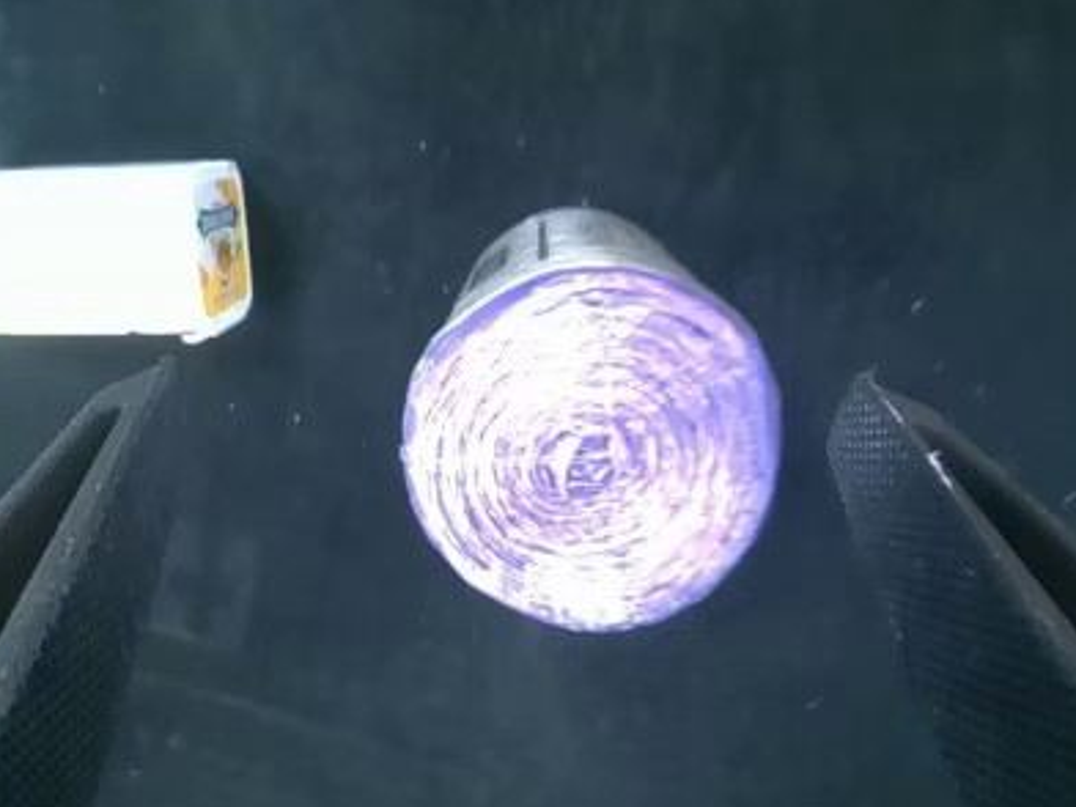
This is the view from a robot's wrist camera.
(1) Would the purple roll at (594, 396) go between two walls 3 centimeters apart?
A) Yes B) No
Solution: B) No
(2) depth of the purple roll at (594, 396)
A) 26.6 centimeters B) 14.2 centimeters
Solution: B) 14.2 centimeters
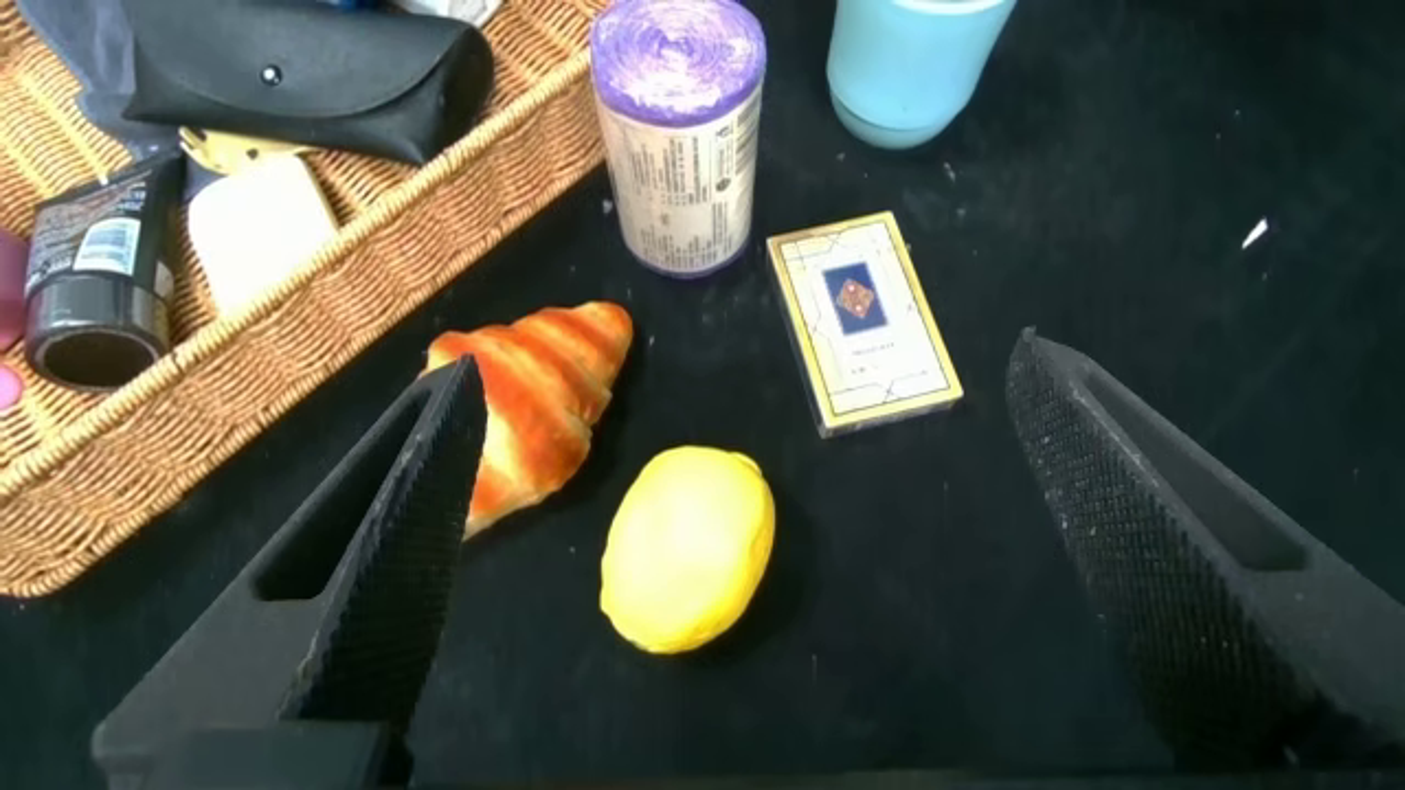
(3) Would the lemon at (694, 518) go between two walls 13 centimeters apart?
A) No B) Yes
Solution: B) Yes
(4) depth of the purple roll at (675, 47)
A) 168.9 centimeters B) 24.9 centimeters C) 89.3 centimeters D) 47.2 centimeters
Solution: B) 24.9 centimeters
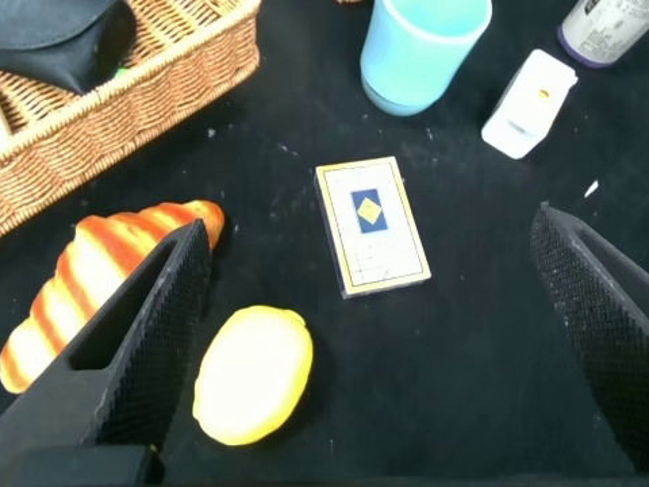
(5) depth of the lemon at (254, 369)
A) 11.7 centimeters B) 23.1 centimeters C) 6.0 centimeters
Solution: B) 23.1 centimeters
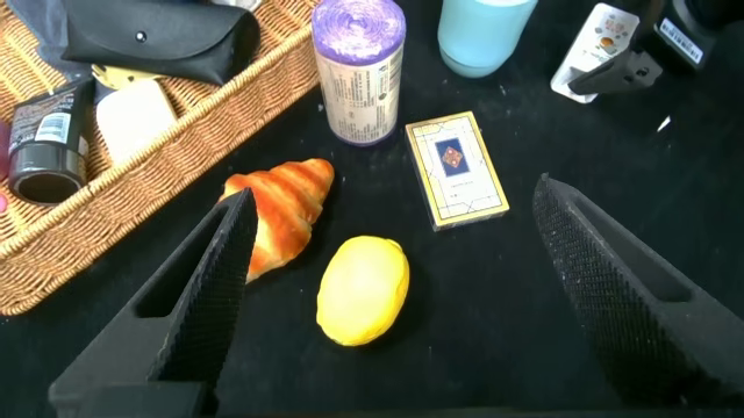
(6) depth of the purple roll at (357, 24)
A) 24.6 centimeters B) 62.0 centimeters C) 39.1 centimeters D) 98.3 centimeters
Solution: A) 24.6 centimeters
